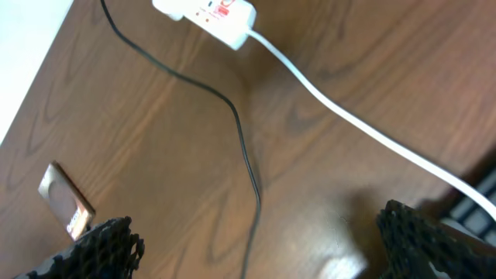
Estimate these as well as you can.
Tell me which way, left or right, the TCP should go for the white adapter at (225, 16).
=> left
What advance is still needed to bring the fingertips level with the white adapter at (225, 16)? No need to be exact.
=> 32 centimeters
